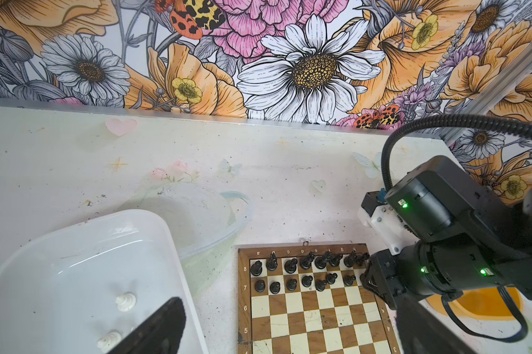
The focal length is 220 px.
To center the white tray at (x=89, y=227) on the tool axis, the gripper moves 25.4 cm left and 8.1 cm down.
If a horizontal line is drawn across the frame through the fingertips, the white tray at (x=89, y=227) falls above it.
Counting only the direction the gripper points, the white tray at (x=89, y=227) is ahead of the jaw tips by 16.7 cm.
